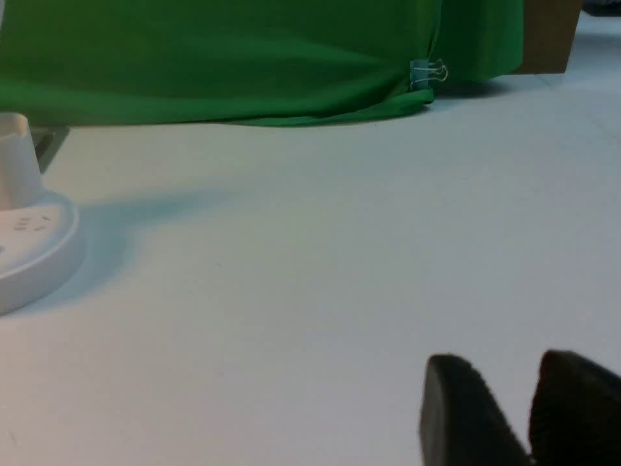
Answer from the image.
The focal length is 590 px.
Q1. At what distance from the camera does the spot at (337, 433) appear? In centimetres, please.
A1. 29.3 centimetres.

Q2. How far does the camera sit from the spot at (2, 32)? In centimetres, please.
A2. 55.9 centimetres.

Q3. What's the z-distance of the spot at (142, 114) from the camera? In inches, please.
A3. 25.0 inches.

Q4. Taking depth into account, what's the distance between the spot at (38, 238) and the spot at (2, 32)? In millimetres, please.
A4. 284 millimetres.

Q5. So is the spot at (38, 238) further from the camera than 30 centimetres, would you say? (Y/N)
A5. Y.

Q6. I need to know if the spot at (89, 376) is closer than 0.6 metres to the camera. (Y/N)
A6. Y.

